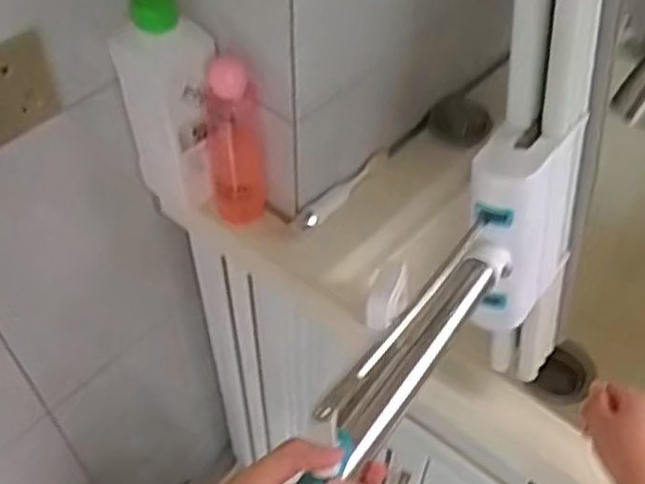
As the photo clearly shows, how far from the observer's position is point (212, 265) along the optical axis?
3.263ft

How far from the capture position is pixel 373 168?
0.911m

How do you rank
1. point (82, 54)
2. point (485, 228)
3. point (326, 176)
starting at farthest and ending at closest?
point (326, 176) → point (82, 54) → point (485, 228)

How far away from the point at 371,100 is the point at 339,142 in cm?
6.3

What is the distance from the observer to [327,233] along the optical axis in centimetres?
89.0

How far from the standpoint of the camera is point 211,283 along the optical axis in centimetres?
103.7

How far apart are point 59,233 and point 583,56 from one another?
0.585m

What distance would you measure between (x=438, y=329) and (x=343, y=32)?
37.1 cm

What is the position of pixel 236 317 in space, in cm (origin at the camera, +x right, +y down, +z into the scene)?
(-12.2, 11.4, 106.6)

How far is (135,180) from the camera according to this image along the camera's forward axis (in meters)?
0.886

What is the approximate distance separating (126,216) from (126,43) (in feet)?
0.761

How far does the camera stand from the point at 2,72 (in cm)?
68.2

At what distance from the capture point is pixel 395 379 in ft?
1.479

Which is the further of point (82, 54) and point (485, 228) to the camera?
point (82, 54)

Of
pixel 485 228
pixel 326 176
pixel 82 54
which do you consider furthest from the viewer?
pixel 326 176

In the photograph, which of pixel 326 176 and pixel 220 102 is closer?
pixel 220 102

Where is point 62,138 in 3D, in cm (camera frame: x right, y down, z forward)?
(-25.9, -9.9, 77.2)

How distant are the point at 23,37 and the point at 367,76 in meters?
0.342

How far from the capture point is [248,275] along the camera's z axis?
37.76 inches

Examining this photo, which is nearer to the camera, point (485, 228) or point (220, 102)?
point (485, 228)

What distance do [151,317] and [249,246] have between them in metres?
0.242

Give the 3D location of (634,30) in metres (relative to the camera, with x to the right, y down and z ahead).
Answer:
(0.426, -0.283, 1.000)

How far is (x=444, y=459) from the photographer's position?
93.3 cm
